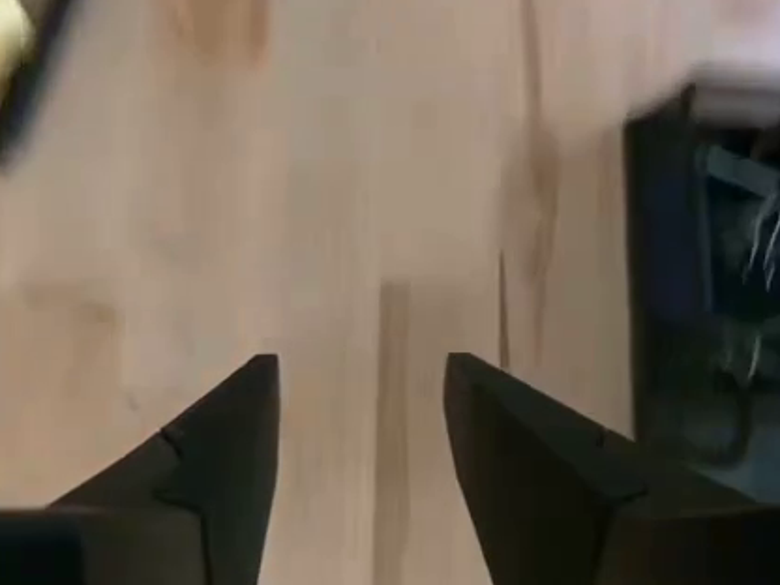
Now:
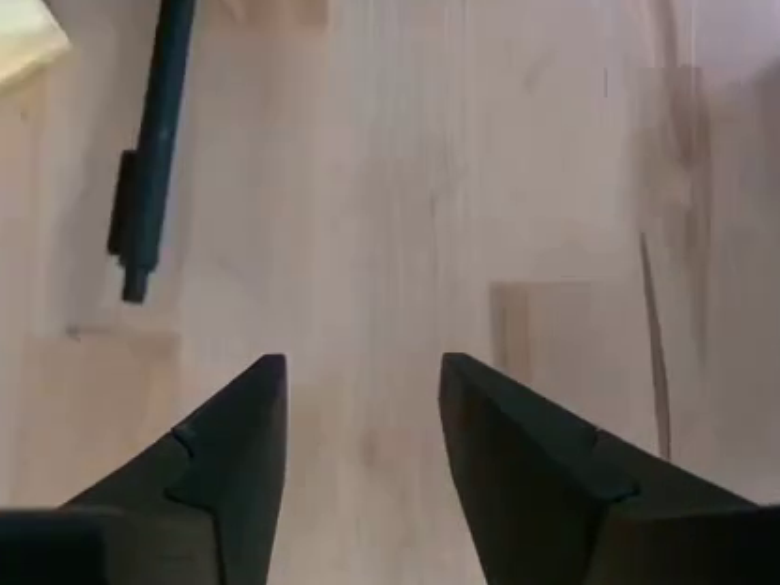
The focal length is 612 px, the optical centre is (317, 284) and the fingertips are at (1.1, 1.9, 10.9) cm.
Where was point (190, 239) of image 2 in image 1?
[135, 218]
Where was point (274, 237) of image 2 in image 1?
[207, 224]
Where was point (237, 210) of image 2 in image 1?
[176, 198]
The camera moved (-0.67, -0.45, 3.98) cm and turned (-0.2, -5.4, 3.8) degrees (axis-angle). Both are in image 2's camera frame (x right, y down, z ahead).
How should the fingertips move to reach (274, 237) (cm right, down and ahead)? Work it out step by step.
In image 1: (207, 224)
Lens distortion: small, but there's too little parallax to triangulate reliably
Estimated depth ≈ 17.5 cm
Right of the camera = (x − centre x) × depth ÷ focal length = (274 − 317) × 17.5 ÷ 612 = -1.2 cm
Down from the camera = (y − centre y) × depth ÷ focal length = (237 − 284) × 17.5 ÷ 612 = -1.3 cm
Offset = (right, down, depth) − fingertips = (-1.2, -1.3, 17.5) − (1.1, 1.9, 10.9) = (-2.3, -3.2, 6.6) cm
Would closing now pinch that exact spot? no
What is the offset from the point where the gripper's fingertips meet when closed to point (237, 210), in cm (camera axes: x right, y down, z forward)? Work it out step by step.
In image 1: (176, 198)
Lens distortion: small
Without the rotation = (176, 198) rotated by (0.2, 5.4, -3.8) degrees = (230, 205)
Parallax in x = 230 − 237 = -7 px, too small to triangulate
Estimated depth ≈ 17.6 cm
Right of the camera = (x − centre x) × depth ÷ focal length = (237 − 317) × 17.6 ÷ 612 = -2.3 cm
Down from the camera = (y − centre y) × depth ÷ focal length = (210 − 284) × 17.6 ÷ 612 = -2.1 cm
Offset = (right, down, depth) − fingertips = (-2.3, -2.1, 17.6) − (1.1, 1.9, 10.9) = (-3.4, -4.0, 6.7) cm
Would closing now pinch that exact spot? no
